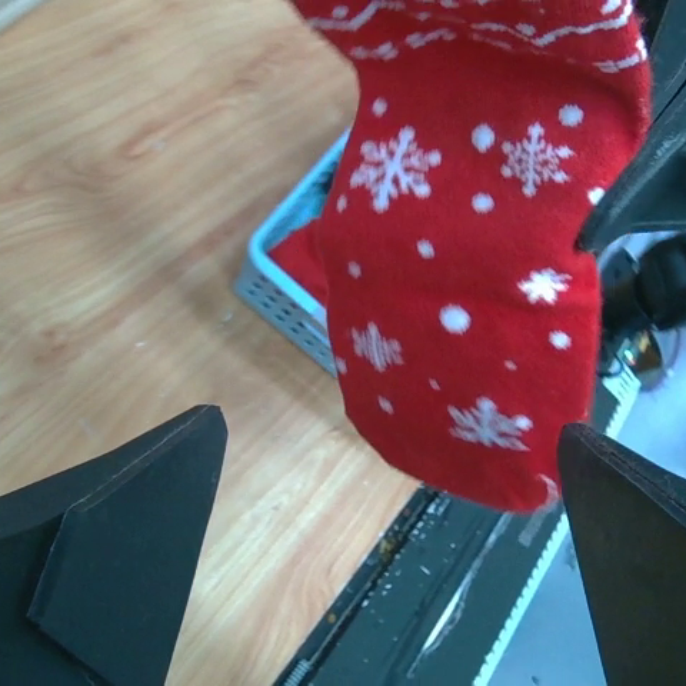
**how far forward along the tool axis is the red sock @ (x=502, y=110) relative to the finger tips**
~5.1 cm.

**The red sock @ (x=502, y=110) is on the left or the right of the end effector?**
Right.

